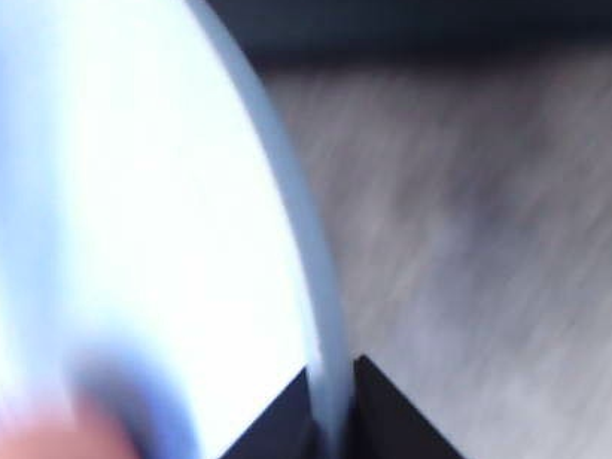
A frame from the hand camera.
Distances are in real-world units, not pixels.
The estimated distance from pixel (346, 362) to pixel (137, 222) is 8.2 centimeters.
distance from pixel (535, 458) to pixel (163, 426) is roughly 9.8 centimeters
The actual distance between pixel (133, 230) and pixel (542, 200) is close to 10.3 centimeters.
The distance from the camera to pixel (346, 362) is 9.8 centimeters.
